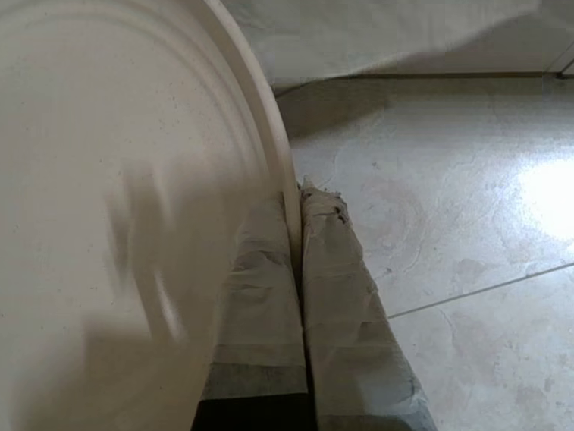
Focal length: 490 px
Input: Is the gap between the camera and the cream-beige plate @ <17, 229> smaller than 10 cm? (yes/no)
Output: No.
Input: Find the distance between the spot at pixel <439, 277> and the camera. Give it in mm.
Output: Roughly 628 mm.
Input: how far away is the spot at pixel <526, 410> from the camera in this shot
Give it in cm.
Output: Roughly 60.2 cm.
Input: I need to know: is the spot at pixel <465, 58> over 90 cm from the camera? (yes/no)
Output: No.
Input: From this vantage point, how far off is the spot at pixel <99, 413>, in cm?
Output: Roughly 16.8 cm.
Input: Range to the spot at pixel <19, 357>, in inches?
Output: Roughly 7.0 in.
